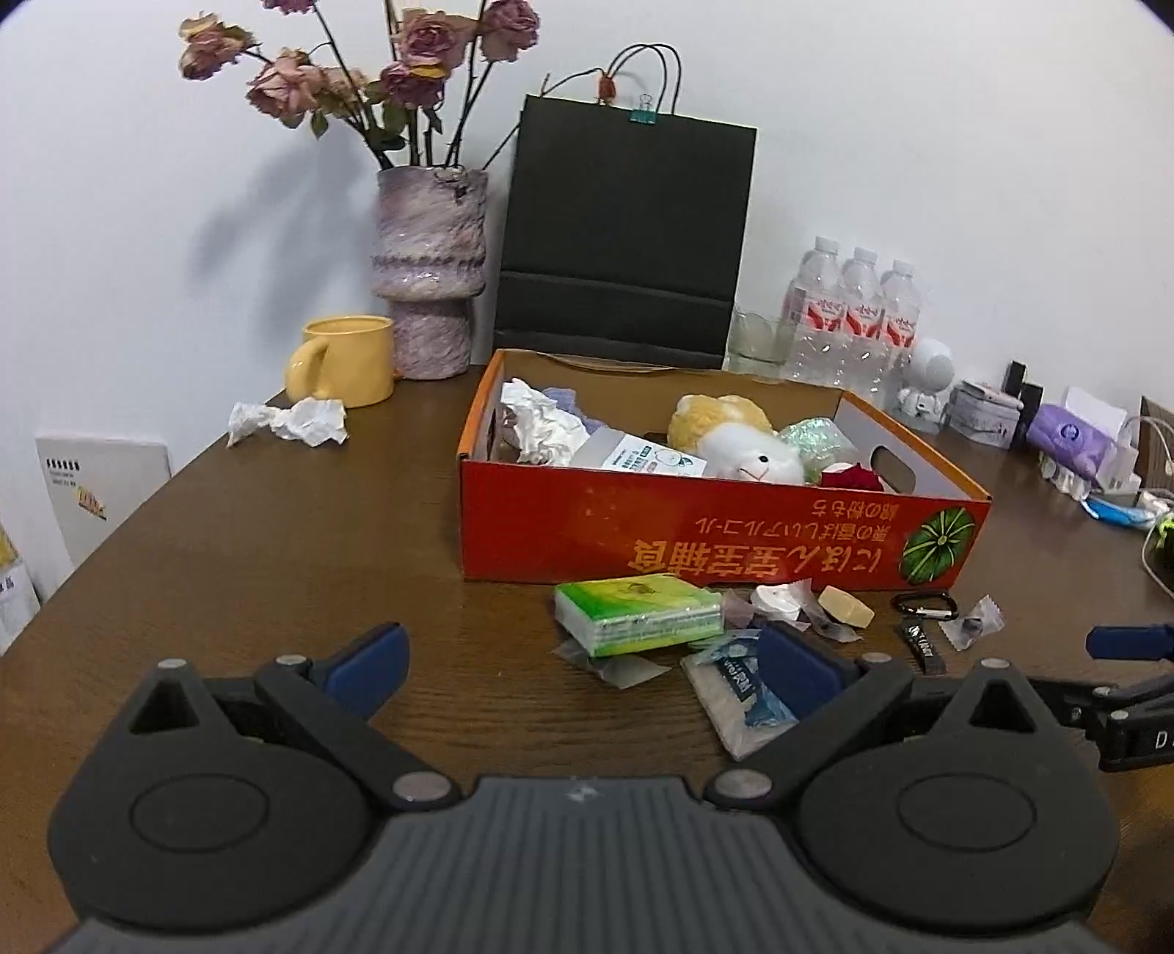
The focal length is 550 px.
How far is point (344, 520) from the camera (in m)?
0.328
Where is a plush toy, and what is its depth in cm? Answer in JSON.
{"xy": [742, 445], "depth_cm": 38.3}
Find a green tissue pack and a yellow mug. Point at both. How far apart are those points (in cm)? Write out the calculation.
Green tissue pack: pixel (639, 613), depth ≈ 23.0 cm
Yellow mug: pixel (345, 360), depth ≈ 47.7 cm
Gap across the image ≈ 30.6 cm
Depth gap = 47.7 - 23.0 = 24.7 cm
Straight-line distance = √(gap across the image² + depth gap²) = √(30.6² + 24.7²) = 39.3 cm
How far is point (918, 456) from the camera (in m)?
0.374
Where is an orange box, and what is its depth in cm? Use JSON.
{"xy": [683, 529], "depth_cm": 27.7}
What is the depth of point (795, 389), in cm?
48.4
